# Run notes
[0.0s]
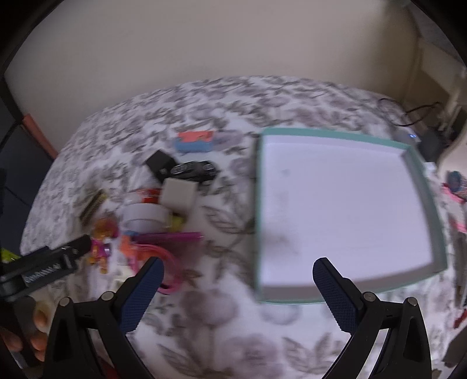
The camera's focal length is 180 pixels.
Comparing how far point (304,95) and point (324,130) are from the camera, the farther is point (304,95).
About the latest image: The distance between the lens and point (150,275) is 8.5 centimeters.
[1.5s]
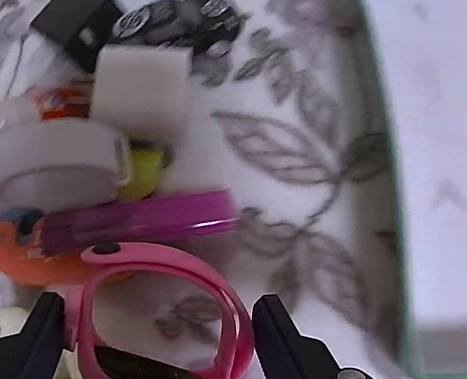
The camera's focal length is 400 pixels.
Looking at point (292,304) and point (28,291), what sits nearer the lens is point (292,304).
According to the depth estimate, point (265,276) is 16.1 centimeters from the camera.
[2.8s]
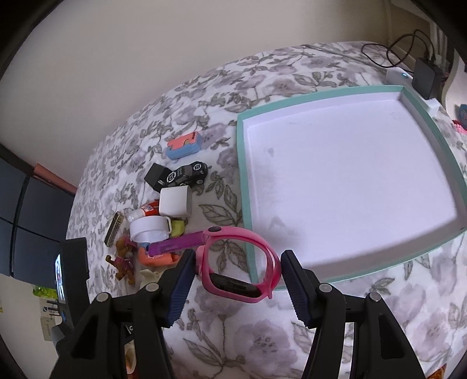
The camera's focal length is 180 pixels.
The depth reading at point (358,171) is 17.3 centimeters.
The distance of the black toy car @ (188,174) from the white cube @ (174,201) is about 4.4 centimeters.
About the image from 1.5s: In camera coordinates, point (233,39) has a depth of 19.3 centimeters.
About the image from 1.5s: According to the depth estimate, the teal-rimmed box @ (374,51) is 14.9 centimeters from the camera.
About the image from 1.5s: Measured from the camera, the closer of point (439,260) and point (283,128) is point (439,260).
